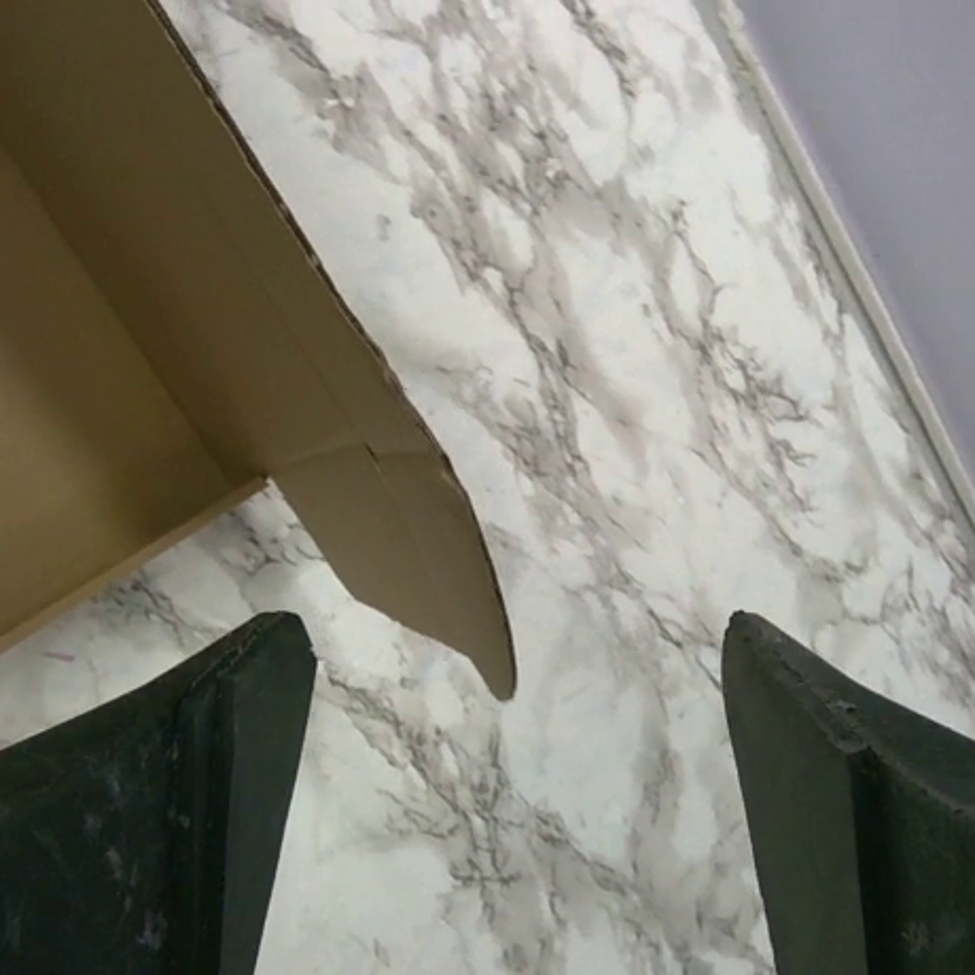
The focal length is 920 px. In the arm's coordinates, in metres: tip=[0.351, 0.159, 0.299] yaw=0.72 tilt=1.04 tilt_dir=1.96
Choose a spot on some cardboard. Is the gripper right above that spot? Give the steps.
Cardboard: pixel (7, 344)
Where the gripper would land: (221, 607)
Gap right in the picture ~ -0.085 m
Gap up in the picture ~ 0.105 m
Picture right, in the arm's axes = (cos(yaw), sin(yaw)) = (cos(0.72), sin(0.72)) = (0.752, 0.659)
Picture up, in the arm's axes = (-sin(yaw), cos(yaw)) = (-0.659, 0.752)
Move = gap right * picture right + gap up * picture up = -0.085 * (0.752, 0.659) + 0.105 * (-0.659, 0.752) = (-0.133, 0.023) m
Target = tip + move = (0.351, 0.159) + (-0.133, 0.023) = (0.218, 0.182) m
Length of the move = sqrt((-0.133)**2 + 0.023**2) = 0.135 m
Lined up (within 0.02 m)? 0.135 >= 0.02, so no
